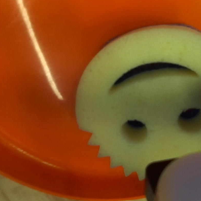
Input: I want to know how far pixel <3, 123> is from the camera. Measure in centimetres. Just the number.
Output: 22.8
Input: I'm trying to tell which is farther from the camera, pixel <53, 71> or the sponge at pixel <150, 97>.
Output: pixel <53, 71>
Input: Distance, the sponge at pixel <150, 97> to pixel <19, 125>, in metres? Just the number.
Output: 0.118
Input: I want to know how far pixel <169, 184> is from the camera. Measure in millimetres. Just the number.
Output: 72
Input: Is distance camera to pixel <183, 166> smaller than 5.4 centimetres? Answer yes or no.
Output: no
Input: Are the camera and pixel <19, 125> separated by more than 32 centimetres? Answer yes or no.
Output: no
